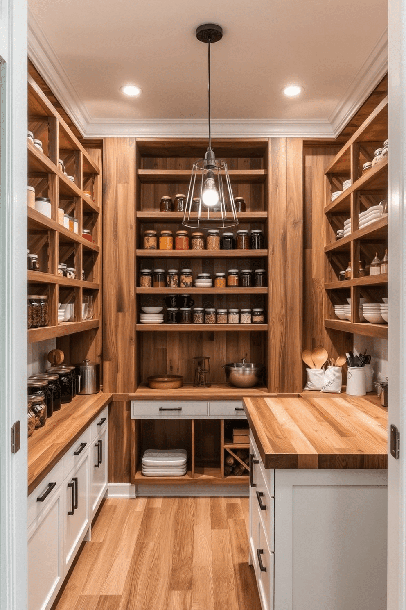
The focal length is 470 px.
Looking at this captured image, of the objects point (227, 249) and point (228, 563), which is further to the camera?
point (227, 249)

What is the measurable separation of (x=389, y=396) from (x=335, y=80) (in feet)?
7.64

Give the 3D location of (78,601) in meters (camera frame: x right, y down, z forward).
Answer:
(-0.59, 1.39, 2.22)

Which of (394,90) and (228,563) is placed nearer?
(394,90)

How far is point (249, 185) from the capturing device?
12.6 ft

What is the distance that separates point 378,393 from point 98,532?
1930mm

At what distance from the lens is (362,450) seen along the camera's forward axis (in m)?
1.73

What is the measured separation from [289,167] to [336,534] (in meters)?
2.55

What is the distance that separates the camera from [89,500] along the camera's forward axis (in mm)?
2777

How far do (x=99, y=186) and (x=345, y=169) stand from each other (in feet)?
5.98

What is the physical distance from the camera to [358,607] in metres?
1.69

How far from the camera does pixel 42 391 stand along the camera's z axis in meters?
2.62

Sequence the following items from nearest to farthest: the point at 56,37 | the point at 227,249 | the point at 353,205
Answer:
1. the point at 56,37
2. the point at 353,205
3. the point at 227,249

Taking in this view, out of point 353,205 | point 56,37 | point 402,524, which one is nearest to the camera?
point 402,524

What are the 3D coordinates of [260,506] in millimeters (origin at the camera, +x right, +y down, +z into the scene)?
(237, 821, 1926)

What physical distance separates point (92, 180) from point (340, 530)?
285 centimetres

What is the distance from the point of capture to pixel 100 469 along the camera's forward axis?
315cm

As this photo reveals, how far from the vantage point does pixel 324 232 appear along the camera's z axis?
11.9 feet

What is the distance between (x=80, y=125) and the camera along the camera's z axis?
10.8 feet

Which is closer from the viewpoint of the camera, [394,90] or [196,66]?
[394,90]

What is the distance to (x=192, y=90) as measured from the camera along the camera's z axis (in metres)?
2.95

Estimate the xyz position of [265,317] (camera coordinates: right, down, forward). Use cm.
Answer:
(49, 10, 367)

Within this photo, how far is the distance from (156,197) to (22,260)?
2743 mm
